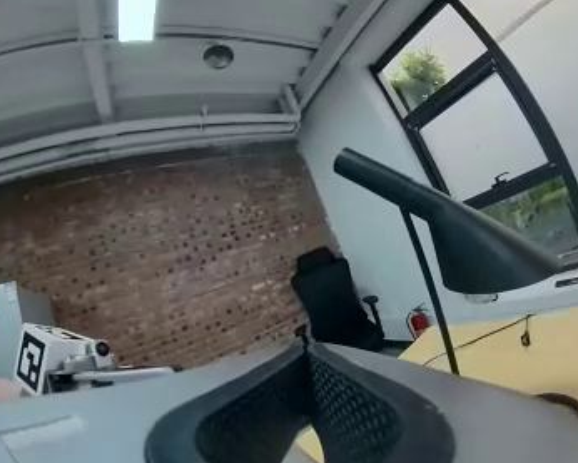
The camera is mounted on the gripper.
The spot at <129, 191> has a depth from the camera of 1.96m.
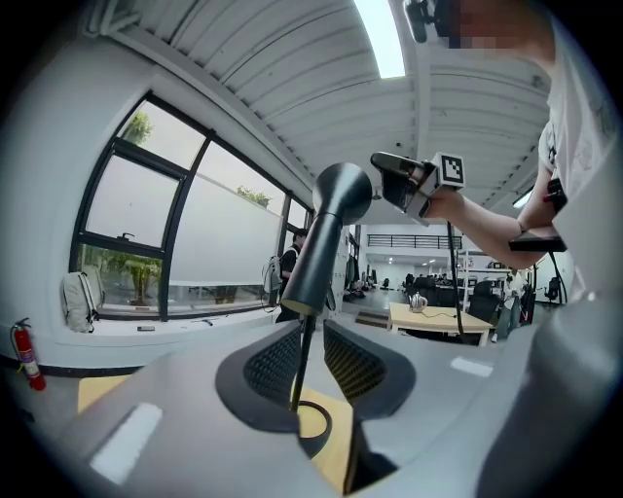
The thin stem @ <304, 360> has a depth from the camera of 0.16m.
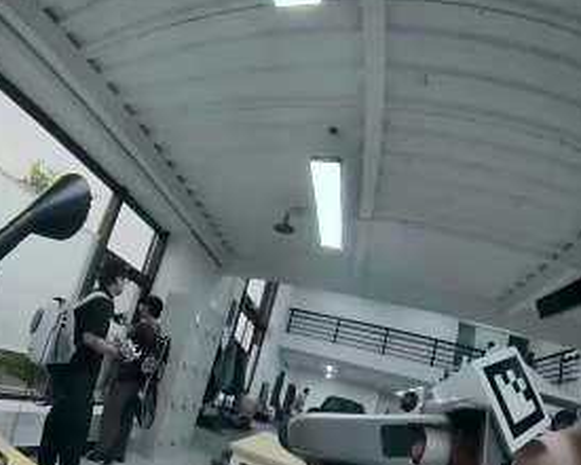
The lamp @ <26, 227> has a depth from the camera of 0.47m.
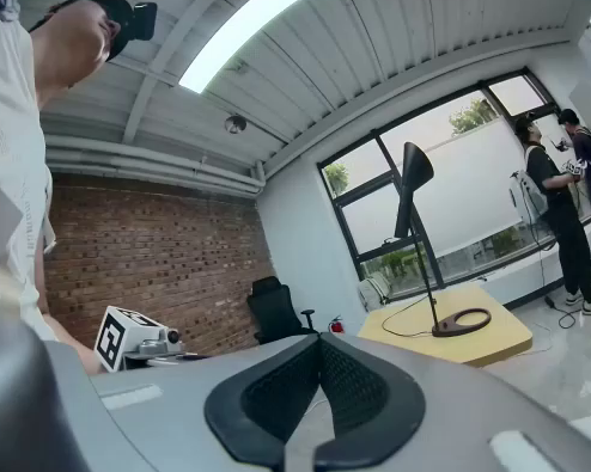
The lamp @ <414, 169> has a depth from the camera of 0.48m.
